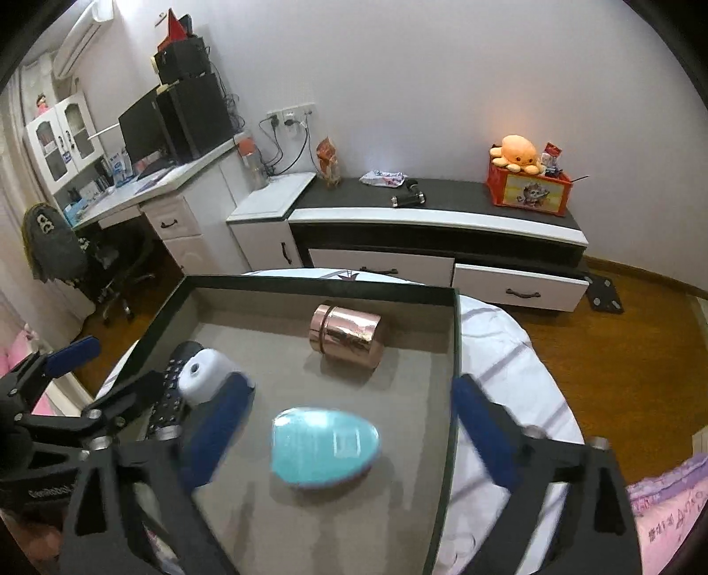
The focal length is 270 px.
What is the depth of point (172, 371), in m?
0.225
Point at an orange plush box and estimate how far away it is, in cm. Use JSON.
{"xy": [526, 177], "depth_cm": 76.5}
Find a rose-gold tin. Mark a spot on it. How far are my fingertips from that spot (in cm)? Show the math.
Where the fingertips would meet: pixel (351, 378), depth ≈ 12.9 cm
Rose-gold tin: pixel (348, 336), depth ≈ 20.3 cm
Ahead = object depth − fingertip depth = 20.3 − 12.9 = 7.4 cm
Right of the fingertips ≈ -0.2 cm
Down from the fingertips ≈ -1.2 cm
Distance = √(ahead² + right² + down²) = √(7.4² + (-0.2)² + (-1.2)²) = 7.5 cm
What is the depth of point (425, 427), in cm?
18.1
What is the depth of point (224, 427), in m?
0.085
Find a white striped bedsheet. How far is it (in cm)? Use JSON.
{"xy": [500, 354], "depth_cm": 20.9}
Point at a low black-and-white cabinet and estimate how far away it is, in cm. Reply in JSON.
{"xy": [433, 230], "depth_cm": 89.8}
